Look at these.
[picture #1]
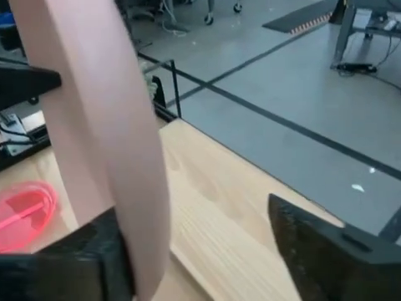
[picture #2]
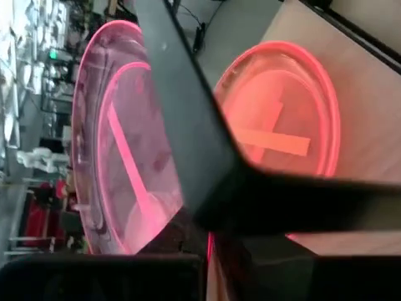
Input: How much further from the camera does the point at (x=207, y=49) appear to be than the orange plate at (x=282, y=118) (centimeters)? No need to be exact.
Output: 215
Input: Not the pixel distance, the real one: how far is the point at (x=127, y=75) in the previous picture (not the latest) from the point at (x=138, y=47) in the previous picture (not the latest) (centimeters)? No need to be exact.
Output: 353
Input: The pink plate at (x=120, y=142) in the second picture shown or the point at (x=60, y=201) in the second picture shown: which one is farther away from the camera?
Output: point at (x=60, y=201) in the second picture shown
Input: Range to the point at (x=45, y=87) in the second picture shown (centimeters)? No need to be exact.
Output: 411
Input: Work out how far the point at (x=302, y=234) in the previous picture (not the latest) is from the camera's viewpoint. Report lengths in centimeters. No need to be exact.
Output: 8
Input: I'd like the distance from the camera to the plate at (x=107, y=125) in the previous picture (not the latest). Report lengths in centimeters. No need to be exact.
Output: 7
